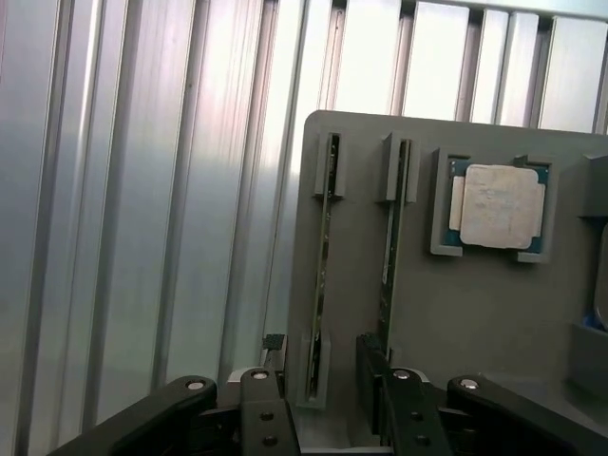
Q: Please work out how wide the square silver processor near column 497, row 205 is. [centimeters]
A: 4.3 centimeters
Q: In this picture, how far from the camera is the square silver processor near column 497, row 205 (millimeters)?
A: 196 millimeters
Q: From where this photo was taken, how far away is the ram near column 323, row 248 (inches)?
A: 7.8 inches
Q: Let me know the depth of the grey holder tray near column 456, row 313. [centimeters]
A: 21.0 centimeters
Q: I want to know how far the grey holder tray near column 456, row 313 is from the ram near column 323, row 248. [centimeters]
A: 8.5 centimeters
